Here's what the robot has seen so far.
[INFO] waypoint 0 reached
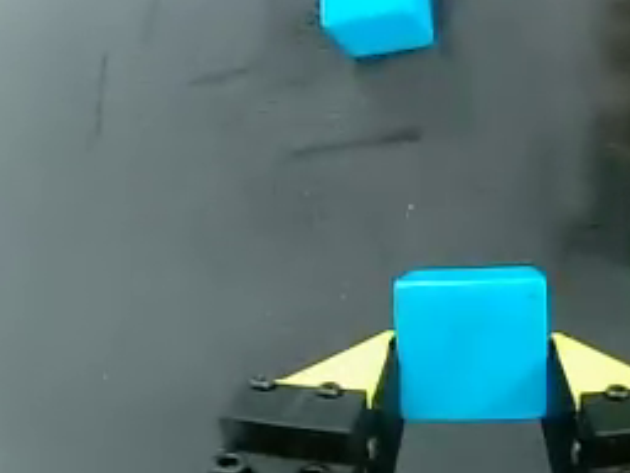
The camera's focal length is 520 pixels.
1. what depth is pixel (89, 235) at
23.1 cm
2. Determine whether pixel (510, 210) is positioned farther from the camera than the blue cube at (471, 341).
Yes
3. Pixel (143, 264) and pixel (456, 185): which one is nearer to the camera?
Pixel (456, 185)
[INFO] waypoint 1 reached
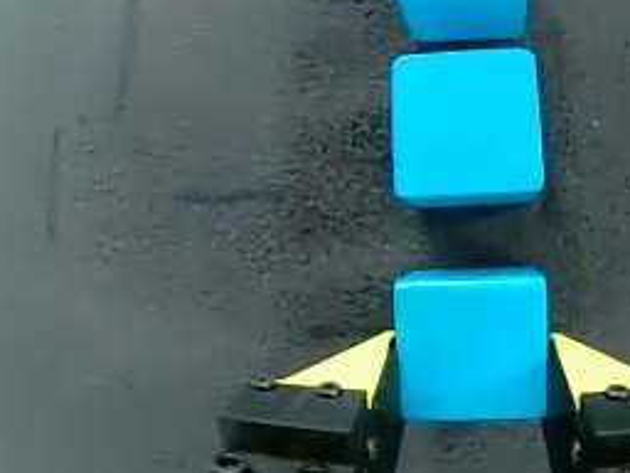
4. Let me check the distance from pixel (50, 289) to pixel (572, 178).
17.6 cm
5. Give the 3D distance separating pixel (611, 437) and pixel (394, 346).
5.2 cm
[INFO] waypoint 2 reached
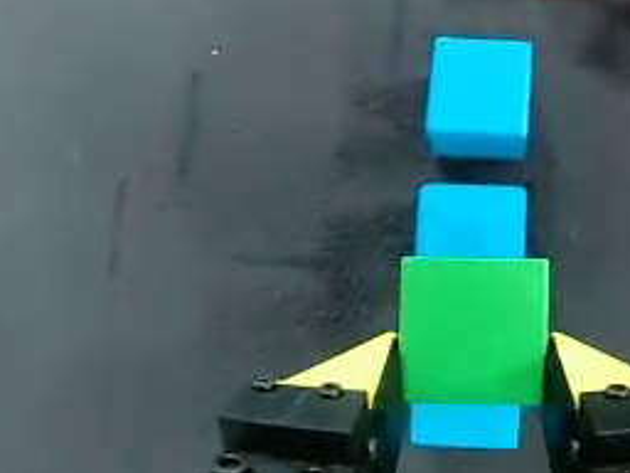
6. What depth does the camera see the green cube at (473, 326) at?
10.5 cm
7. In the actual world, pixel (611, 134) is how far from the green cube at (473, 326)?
9.8 cm
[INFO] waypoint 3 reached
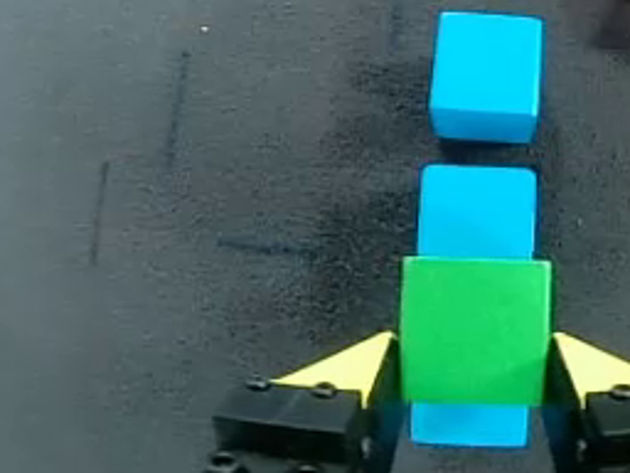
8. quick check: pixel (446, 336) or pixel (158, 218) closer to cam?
Pixel (446, 336)
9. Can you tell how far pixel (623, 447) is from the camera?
6.7 cm
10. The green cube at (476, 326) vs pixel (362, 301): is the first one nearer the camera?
Yes
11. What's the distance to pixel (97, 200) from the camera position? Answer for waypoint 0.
22.9 cm
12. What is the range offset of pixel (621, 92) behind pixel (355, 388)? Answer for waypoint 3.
4.9 cm
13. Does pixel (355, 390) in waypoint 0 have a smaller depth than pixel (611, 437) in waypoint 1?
No
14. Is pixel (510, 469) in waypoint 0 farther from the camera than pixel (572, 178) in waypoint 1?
Yes
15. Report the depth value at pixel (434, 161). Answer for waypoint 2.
17.3 cm
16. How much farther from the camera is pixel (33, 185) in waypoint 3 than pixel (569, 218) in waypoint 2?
5.8 cm
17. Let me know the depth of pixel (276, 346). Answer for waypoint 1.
14.3 cm
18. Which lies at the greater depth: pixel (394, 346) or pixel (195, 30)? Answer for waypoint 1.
Pixel (195, 30)
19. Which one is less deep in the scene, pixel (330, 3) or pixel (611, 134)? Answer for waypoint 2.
Pixel (611, 134)
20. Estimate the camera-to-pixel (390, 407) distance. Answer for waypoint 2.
10.3 cm
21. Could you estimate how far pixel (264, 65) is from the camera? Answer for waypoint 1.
14.6 cm
